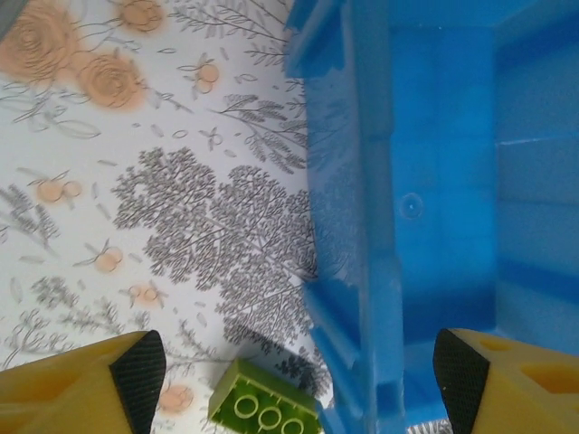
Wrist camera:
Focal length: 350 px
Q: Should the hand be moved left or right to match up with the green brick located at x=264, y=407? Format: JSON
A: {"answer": "left"}
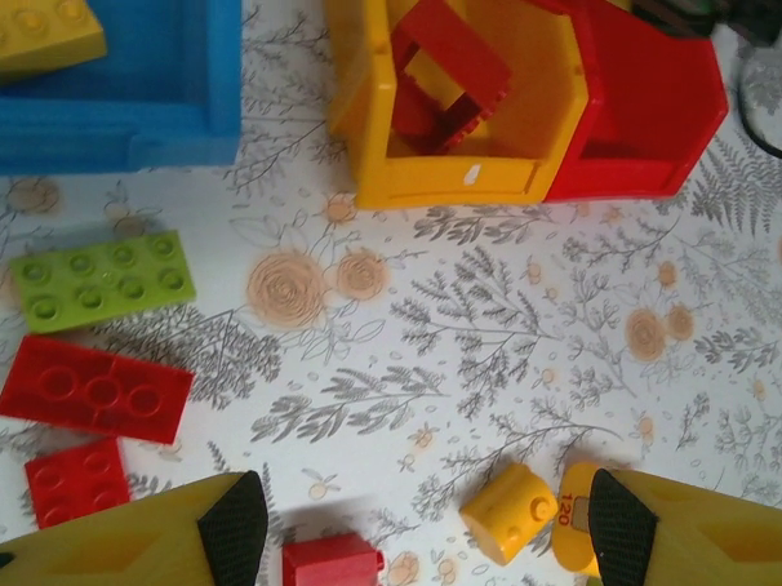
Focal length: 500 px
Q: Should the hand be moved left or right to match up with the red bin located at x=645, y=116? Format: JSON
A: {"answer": "right"}
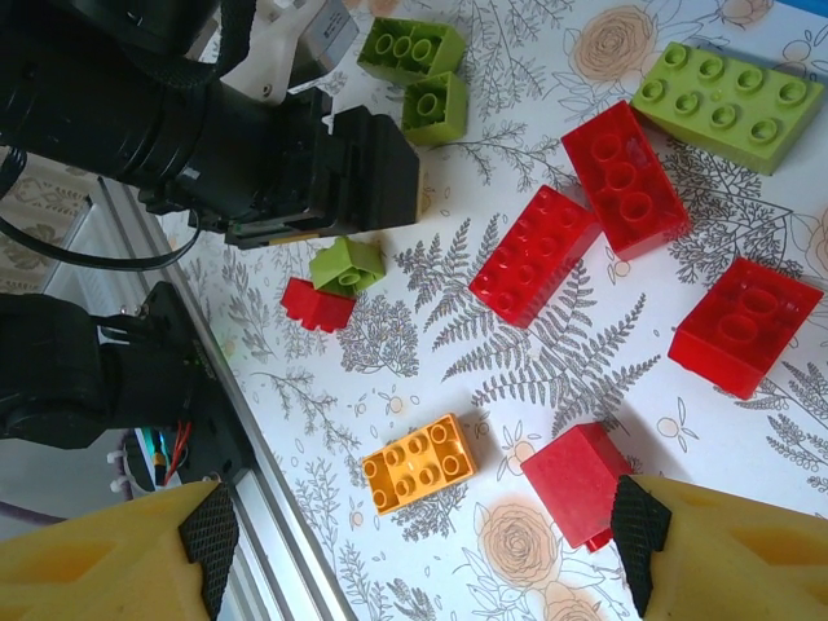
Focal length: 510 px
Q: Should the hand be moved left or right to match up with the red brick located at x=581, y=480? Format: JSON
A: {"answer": "right"}
